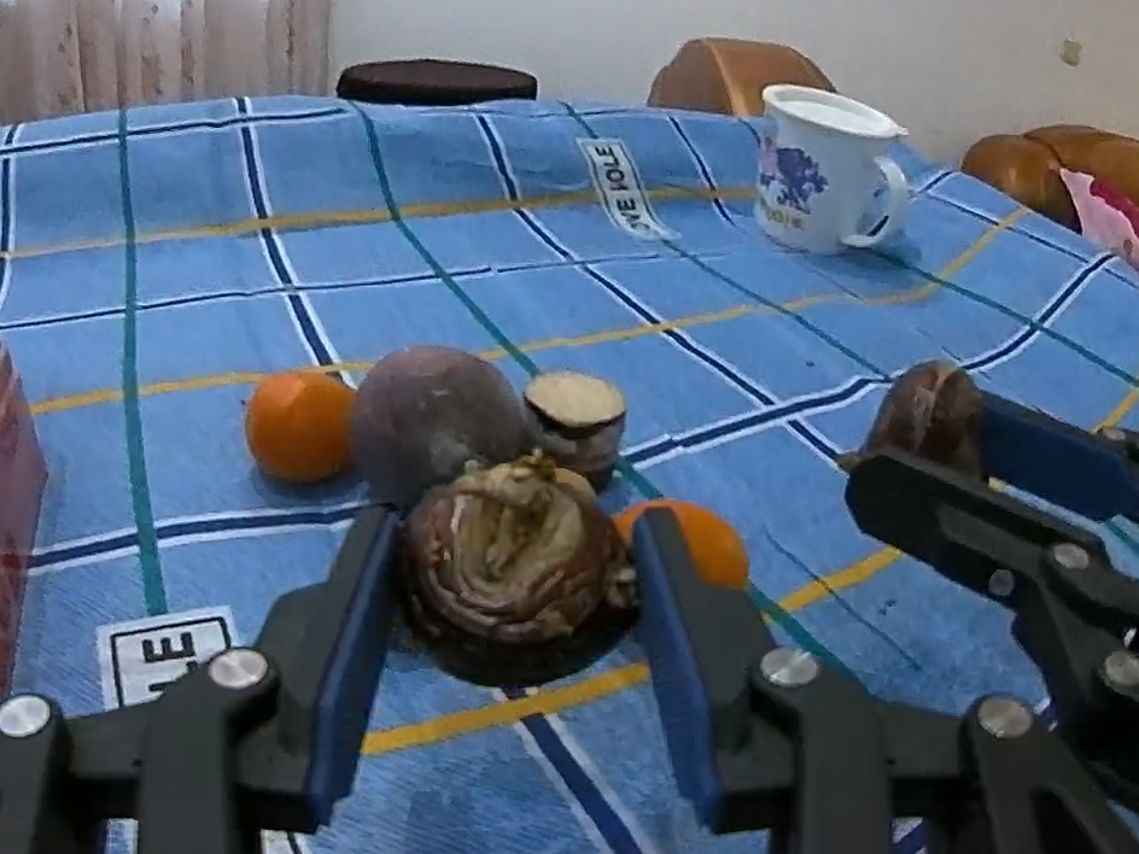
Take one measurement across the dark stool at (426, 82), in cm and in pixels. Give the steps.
Real size ≈ 58.4 cm
Edge pixels: (338, 82), (537, 82)
Size in pixels = 537 - 338 = 199 px
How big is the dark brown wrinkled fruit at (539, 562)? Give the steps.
Real size ≈ 3.5 cm
Edge pixels: (411, 624), (613, 527)
Size in pixels = √((613 - 411)² + (624 - 527)²) = 224 px
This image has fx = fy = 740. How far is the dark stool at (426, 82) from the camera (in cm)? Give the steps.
Depth = focal length × real size / size in pixels = 740 × 58.4 / 199 = 217.2 cm
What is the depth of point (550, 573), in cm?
10.5
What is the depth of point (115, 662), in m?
0.15
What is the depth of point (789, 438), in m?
0.26
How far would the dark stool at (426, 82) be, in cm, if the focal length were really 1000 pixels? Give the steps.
Depth = focal length × real size / size in pixels = 1000 × 58.4 / 199 = 293.5 cm
